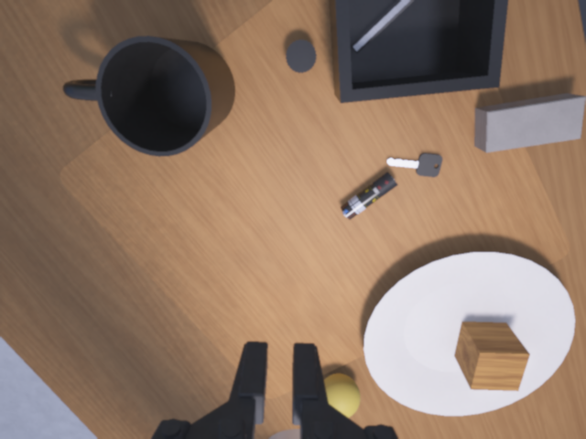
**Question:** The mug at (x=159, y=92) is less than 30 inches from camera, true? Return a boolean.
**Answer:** true

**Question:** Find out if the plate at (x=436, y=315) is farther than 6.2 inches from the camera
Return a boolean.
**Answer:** true

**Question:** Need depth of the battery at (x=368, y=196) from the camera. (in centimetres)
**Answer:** roughly 32.1 centimetres

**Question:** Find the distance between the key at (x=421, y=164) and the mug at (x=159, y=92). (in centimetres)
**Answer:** roughly 21.8 centimetres

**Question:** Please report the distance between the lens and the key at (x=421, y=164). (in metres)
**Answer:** roughly 0.319 metres

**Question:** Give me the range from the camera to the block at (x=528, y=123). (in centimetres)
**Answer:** roughly 28.4 centimetres

